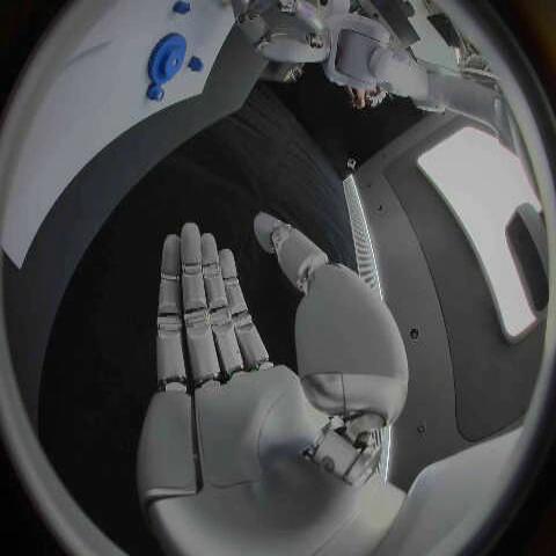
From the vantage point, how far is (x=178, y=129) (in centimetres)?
25.5

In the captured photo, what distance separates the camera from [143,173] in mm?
222
